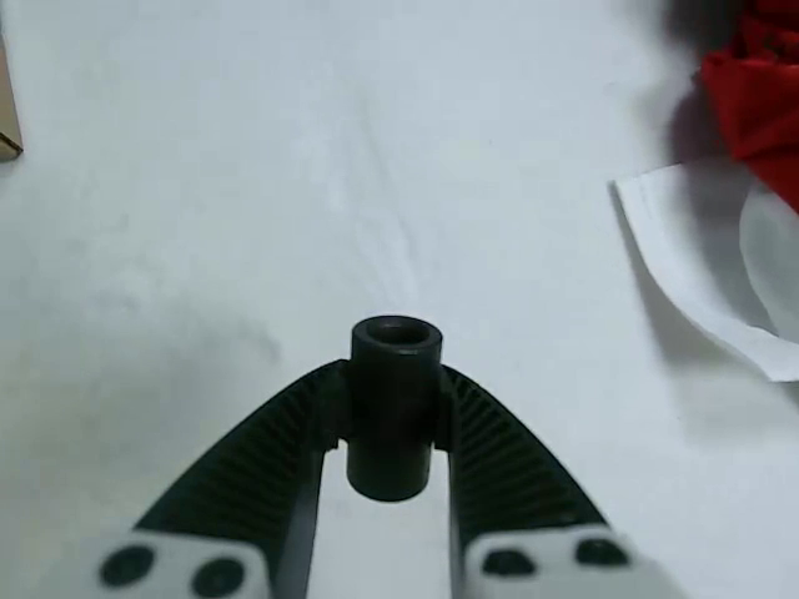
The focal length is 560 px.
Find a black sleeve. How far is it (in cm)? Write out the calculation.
Position in the image: (393, 398)
Edges: (391, 501), (398, 315)
Span in pixels = √((398 − 391)² + (501 − 315)²) = 186 px
Actual span ≈ 4.6 cm
Depth = focal length × actual span ÷ span in pixels = 560 × 4.6 ÷ 186 = 13.8 cm
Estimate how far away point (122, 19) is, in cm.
27.1
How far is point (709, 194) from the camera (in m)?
0.26
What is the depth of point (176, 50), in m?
0.27
